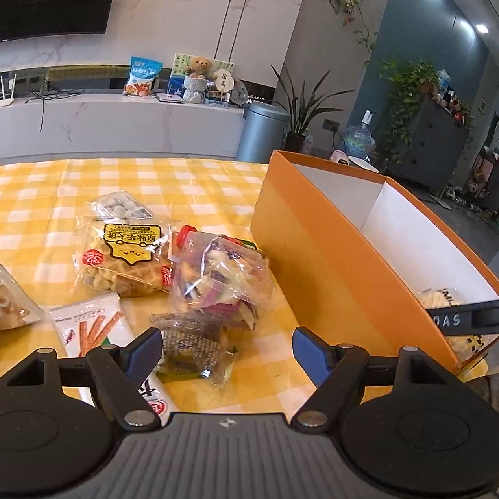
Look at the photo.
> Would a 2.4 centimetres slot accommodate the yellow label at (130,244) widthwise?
Nope
